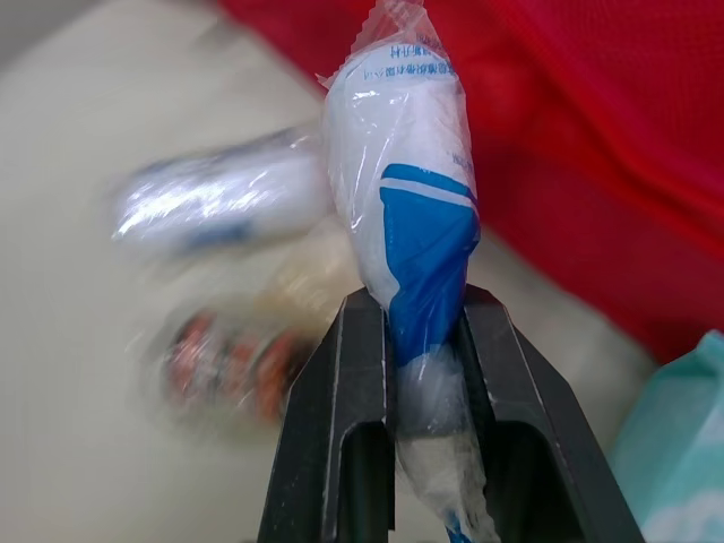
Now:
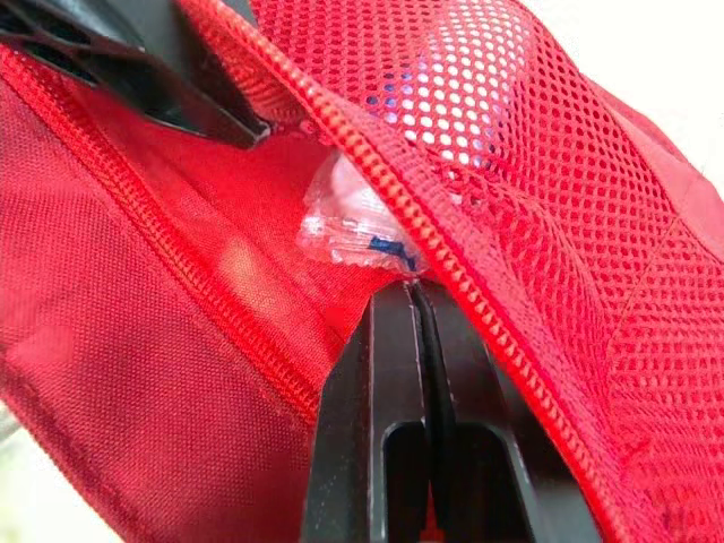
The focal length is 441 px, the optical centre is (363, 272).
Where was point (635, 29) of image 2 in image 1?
out of view
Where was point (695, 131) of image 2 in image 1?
out of view
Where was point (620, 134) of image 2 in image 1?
out of view
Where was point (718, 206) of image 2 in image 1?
out of view
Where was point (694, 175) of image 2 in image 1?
out of view
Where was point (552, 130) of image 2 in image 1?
out of view
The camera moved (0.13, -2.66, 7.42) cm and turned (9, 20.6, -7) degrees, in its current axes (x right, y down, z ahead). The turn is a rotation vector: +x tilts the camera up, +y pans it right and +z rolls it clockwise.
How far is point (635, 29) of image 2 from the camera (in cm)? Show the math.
Match in image 1: out of view, so can't triangulate
Estimated depth ≈ 20.4 cm
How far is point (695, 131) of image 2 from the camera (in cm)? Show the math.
Match in image 1: out of view, so can't triangulate
Estimated depth ≈ 18.0 cm
